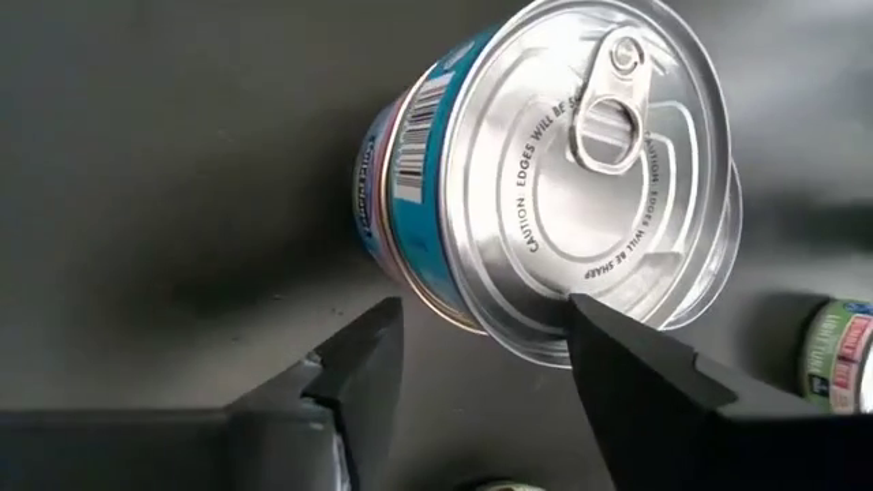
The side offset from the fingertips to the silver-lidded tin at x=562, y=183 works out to 0.7 in right.
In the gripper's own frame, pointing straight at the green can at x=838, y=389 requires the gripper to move down.
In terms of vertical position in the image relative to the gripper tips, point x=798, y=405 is further down.
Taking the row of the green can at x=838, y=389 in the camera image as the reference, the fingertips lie above it.
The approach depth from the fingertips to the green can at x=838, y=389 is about 5.0 in.
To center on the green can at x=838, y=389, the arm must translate right.
